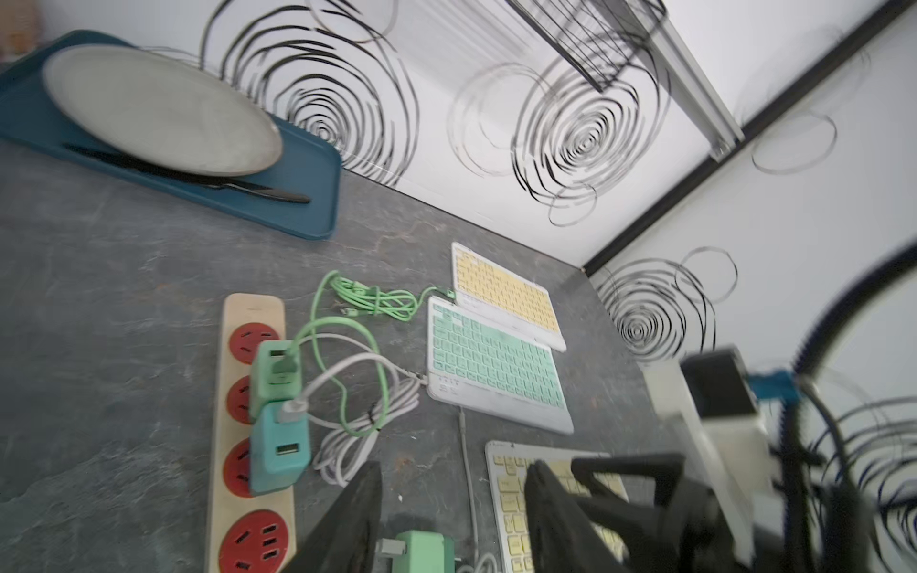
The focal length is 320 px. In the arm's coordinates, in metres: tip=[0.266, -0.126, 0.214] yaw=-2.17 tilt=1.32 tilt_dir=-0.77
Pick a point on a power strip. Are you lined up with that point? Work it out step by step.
Power strip: pixel (262, 542)
Spot straight below the gripper: (284, 566)
Gap right in the image ≈ -0.022 m
Gap up in the image ≈ 0.007 m
Image right, in the arm's axes = (cos(yaw), sin(yaw)) = (cos(-2.17), sin(-2.17)) = (-0.564, -0.826)
Image up, in the arm's axes = (-sin(yaw), cos(yaw)) = (0.826, -0.564)
Move = gap right × image right + gap up × image up = -0.022 × (-0.564, -0.826) + 0.007 × (0.826, -0.564) = (0.018, 0.014) m
New position = tip + move = (0.266, -0.126) + (0.018, 0.014) = (0.284, -0.112) m
Length of the move = √(0.018² + 0.014²) = 0.023 m
Lined up (within 0.02 m)? 0.023 ≥ 0.02, so no
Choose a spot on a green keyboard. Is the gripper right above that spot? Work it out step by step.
Green keyboard: pixel (479, 353)
Spot straight below the gripper: (284, 566)
Gap right in the image ≈ 0.173 m
Gap up in the image ≈ 0.226 m
Image right, in the arm's axes = (cos(yaw), sin(yaw)) = (cos(-2.17), sin(-2.17)) = (-0.564, -0.826)
Image up, in the arm's axes = (-sin(yaw), cos(yaw)) = (0.826, -0.564)
Move = gap right × image right + gap up × image up = 0.173 × (-0.564, -0.826) + 0.226 × (0.826, -0.564) = (0.089, -0.270) m
New position = tip + move = (0.266, -0.126) + (0.089, -0.270) = (0.355, -0.396) m
Length of the move = √(0.089² + (-0.270)²) = 0.284 m
Lined up (within 0.02 m)? 0.284 ≥ 0.02, so no
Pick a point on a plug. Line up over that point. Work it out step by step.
Plug: pixel (275, 385)
Spot straight below the gripper: (284, 566)
Gap right in the image ≈ -0.051 m
Gap up in the image ≈ 0.075 m
Image right, in the arm's axes = (cos(yaw), sin(yaw)) = (cos(-2.17), sin(-2.17)) = (-0.564, -0.826)
Image up, in the arm's axes = (-sin(yaw), cos(yaw)) = (0.826, -0.564)
Move = gap right × image right + gap up × image up = -0.051 × (-0.564, -0.826) + 0.075 × (0.826, -0.564) = (0.091, 0.000) m
New position = tip + move = (0.266, -0.126) + (0.091, 0.000) = (0.357, -0.126) m
Length of the move = √(0.091² + 0.000²) = 0.091 m
Already lined up (within 0.02 m)? 0.091 ≥ 0.02, so no
